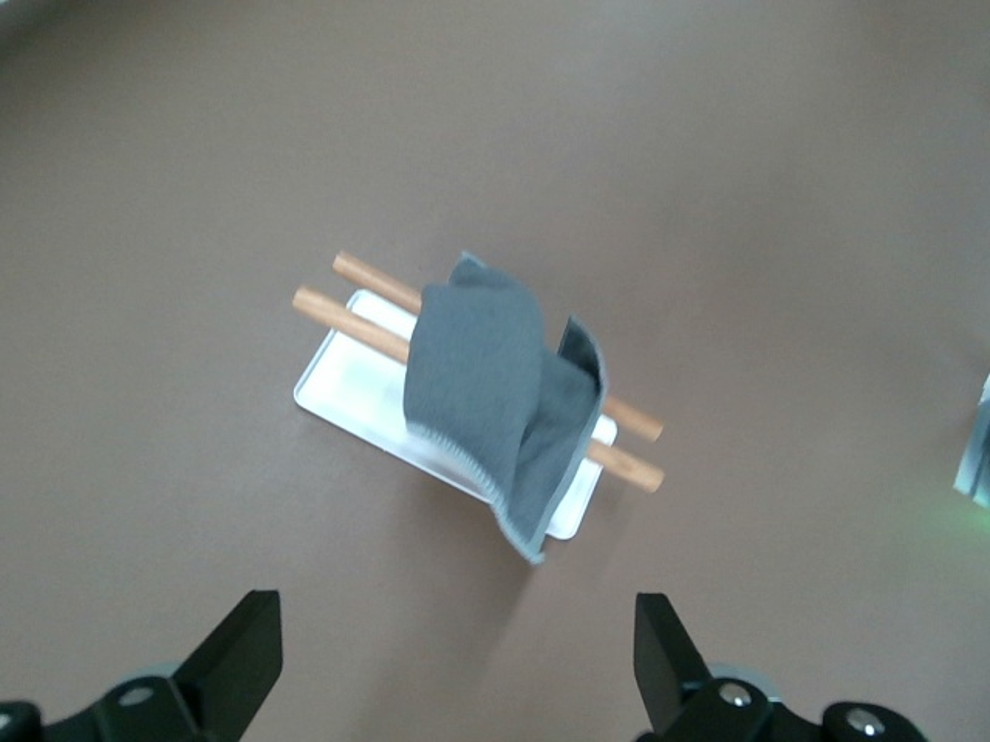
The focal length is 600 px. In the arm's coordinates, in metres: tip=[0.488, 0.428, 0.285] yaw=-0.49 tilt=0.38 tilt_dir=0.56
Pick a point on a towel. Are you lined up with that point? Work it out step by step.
Towel: pixel (511, 405)
Spot straight below the gripper: (412, 555)
Error right in the image: about 0.047 m
Error up in the image: about 0.085 m
Image right, in the arm's axes = (cos(yaw), sin(yaw)) = (cos(-0.49), sin(-0.49)) = (0.882, -0.471)
Image up, in the arm's axes = (-sin(yaw), cos(yaw)) = (0.471, 0.882)
Move = error right * image right + error up * image up = 0.047 * (0.882, -0.471) + 0.085 * (0.471, 0.882) = (0.081, 0.053) m
New position = tip + move = (0.488, 0.428) + (0.081, 0.053) = (0.569, 0.481) m
Distance to move = sqrt(0.081^2 + 0.053^2) = 0.097 m
Lined up (within 0.02 m)? 0.097 >= 0.02, so no
